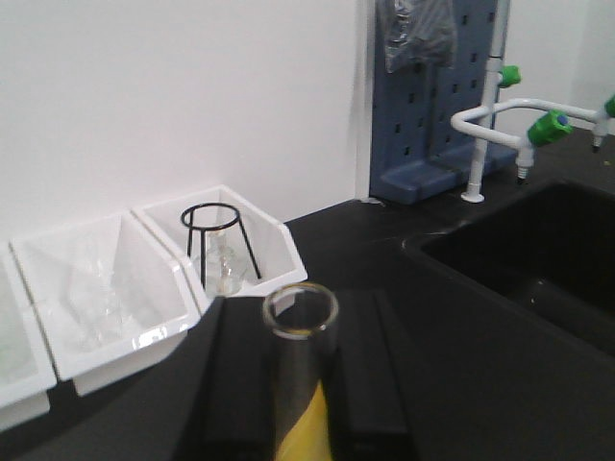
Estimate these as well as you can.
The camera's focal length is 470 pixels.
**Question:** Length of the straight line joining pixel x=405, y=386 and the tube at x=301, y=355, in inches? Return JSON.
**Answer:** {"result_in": 0.8}

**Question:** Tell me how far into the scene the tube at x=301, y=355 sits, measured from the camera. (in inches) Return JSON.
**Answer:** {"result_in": 3.7}

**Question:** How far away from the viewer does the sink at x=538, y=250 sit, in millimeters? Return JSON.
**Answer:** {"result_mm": 1119}

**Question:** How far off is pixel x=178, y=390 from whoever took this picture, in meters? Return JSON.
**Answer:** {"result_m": 0.078}

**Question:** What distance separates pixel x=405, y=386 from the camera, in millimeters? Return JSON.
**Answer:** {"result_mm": 82}

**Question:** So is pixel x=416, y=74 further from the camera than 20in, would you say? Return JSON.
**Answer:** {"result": true}

